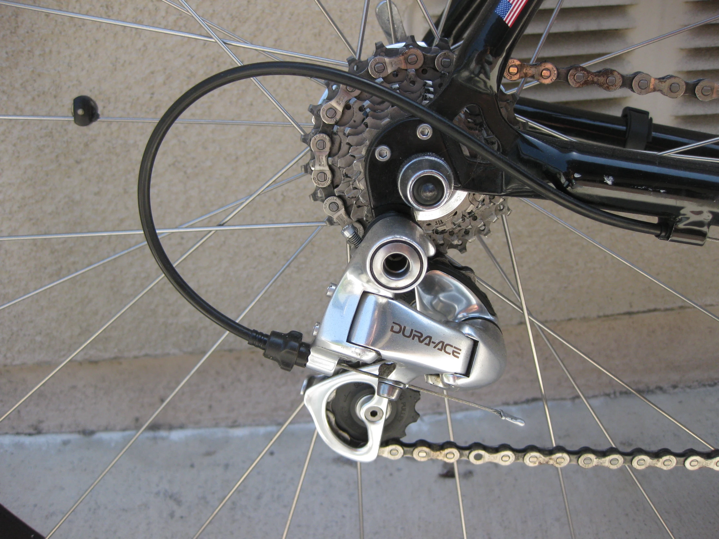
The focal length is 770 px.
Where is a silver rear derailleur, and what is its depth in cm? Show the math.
Pixel: (397, 335)
Opposite edges: (332, 448), (442, 258)
Size in pixels = √((442 − 332)² + (448 − 258)²) = 220 px
Real size ≈ 9.8 cm
Distance from the camera = focal length × real size / size in pixels = 770 × 9.8 / 220 = 34.3 cm
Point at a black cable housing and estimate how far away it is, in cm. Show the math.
Pixel: (353, 83)
Opposite edges: (141, 173), (655, 223)
Size in pixels = √((655 − 141)² + (223 − 173)²) = 516 px
Real size ≈ 21.7 cm
Distance from the camera = focal length × real size / size in pixels = 770 × 21.7 / 516 = 32.4 cm
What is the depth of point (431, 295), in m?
0.366
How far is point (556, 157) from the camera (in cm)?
34.0
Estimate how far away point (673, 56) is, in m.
0.494
